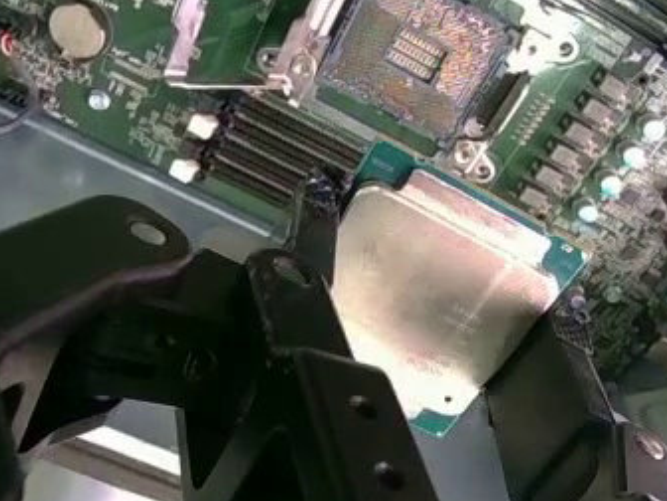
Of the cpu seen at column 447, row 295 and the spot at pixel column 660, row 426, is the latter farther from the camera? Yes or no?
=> yes
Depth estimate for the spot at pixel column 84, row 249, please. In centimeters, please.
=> 9.8 cm
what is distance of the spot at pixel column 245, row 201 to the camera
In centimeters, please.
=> 33.3 cm
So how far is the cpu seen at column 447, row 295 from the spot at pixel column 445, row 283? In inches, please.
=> 0.1 in
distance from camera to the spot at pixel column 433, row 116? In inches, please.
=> 12.0 in
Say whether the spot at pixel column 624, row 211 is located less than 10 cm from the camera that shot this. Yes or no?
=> no
